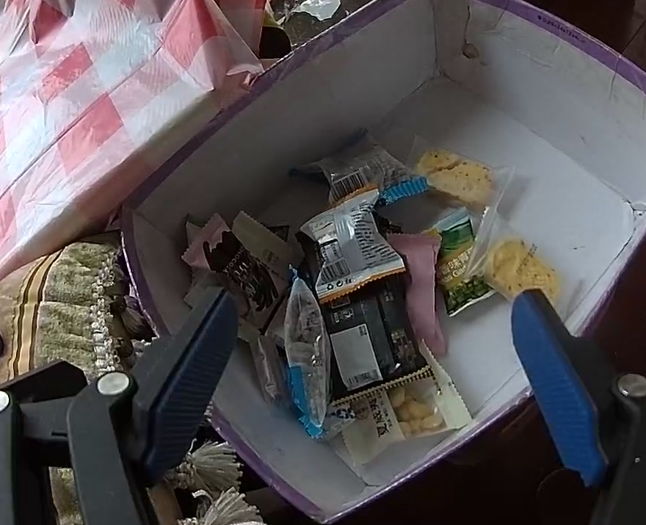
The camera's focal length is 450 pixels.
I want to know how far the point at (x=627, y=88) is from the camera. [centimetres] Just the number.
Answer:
22.8
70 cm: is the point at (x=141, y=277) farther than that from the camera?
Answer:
No.
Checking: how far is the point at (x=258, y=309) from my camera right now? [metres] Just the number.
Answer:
0.317
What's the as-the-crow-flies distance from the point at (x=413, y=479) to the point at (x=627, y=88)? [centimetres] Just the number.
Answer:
26.3
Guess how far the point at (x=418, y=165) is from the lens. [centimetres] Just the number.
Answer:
35.1
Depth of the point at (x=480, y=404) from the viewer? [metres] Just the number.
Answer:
0.282
